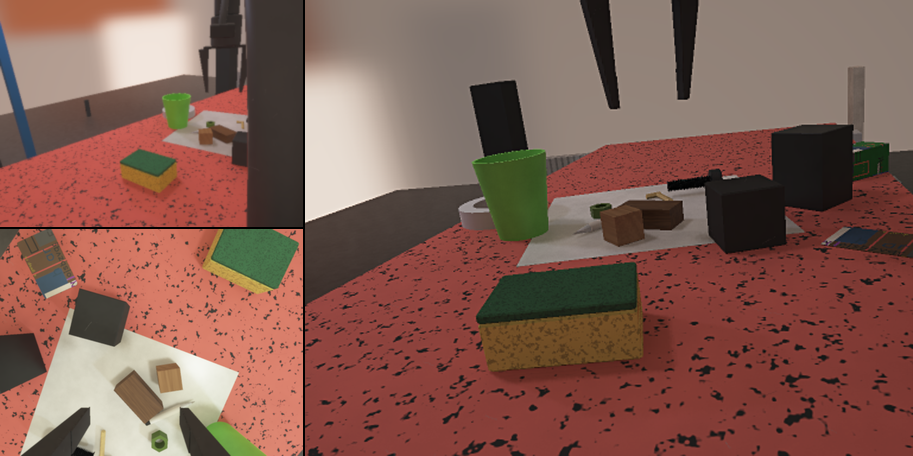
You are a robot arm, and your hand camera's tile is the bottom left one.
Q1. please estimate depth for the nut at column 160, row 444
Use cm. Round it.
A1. 27 cm.

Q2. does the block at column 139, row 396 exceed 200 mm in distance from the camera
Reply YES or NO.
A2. YES.

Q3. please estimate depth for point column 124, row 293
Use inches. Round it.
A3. Maybe 10 in.

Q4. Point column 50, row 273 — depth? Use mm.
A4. That's 243 mm.

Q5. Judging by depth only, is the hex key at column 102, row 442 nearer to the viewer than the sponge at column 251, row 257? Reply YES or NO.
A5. NO.

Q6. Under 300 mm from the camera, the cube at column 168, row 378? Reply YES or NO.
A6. YES.

